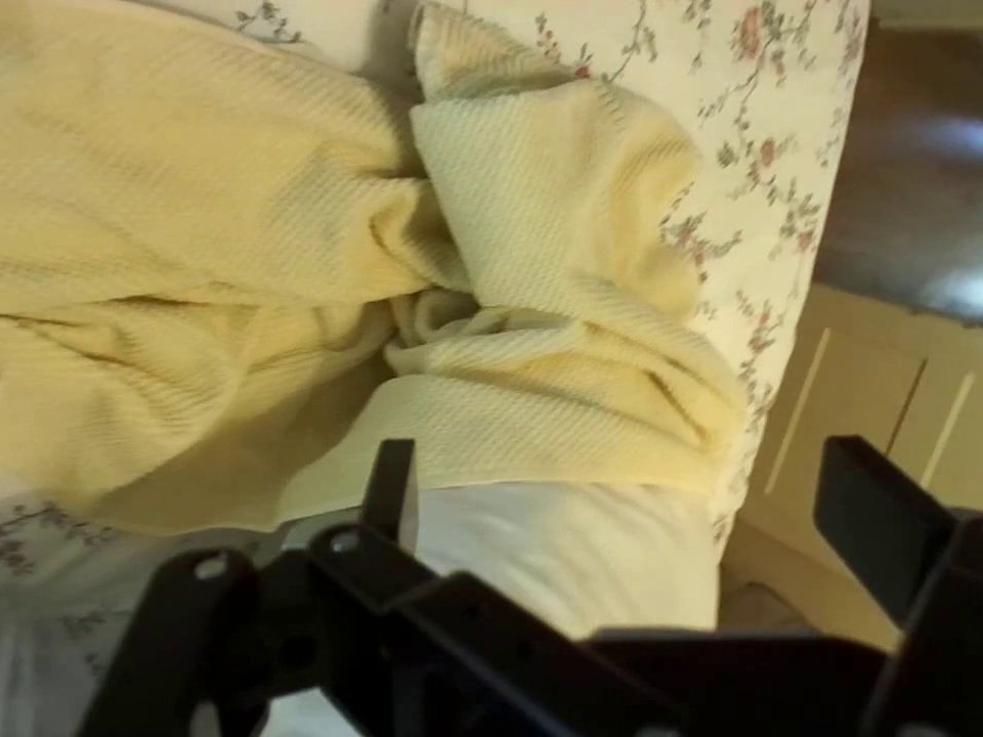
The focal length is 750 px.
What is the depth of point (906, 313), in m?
1.813
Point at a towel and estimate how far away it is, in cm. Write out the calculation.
Pixel: (205, 267)
Opposite edges: (282, 50), (282, 521)
Size in pixels = 521 - 50 = 471 px
Real size: about 26.3 cm
Distance = focal length * real size / size in pixels = 750 * 26.3 / 471 = 41.9 cm
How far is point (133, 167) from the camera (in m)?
0.373
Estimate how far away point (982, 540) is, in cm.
11.4
